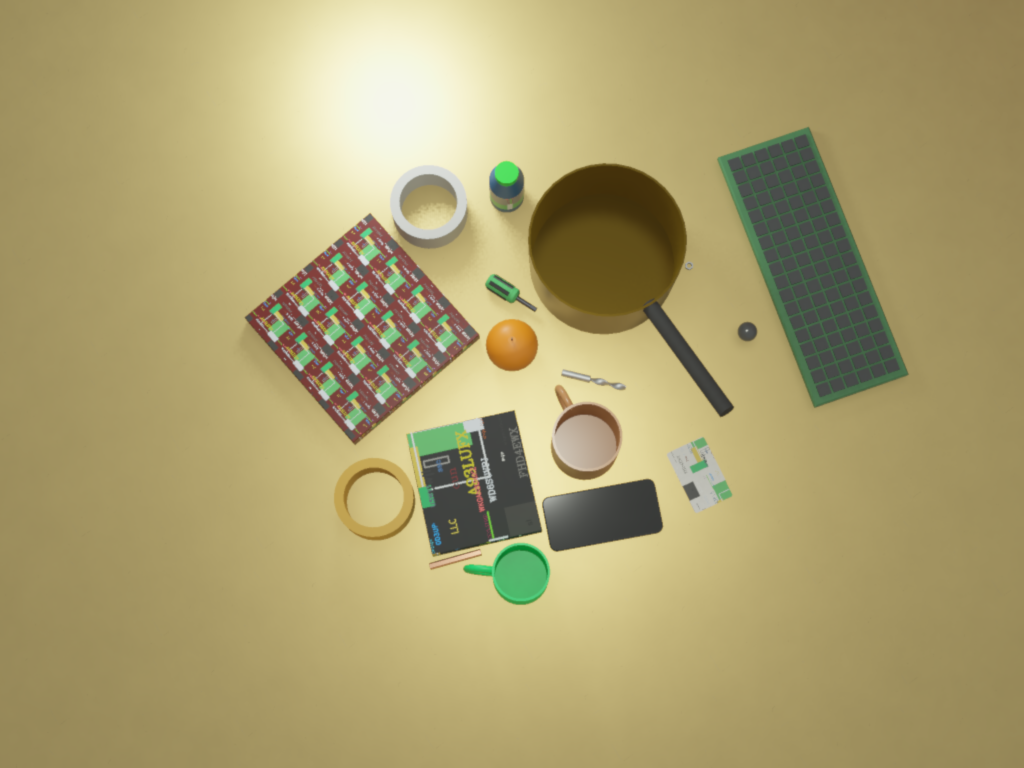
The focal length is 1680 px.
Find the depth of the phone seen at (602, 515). 2.15 m
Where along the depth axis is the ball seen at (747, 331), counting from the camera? 2.18 m
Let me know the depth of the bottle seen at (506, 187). 2.15 m
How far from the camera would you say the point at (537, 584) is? 2.14 m
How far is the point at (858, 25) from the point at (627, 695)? 0.95 m
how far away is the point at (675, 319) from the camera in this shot 2.21 m
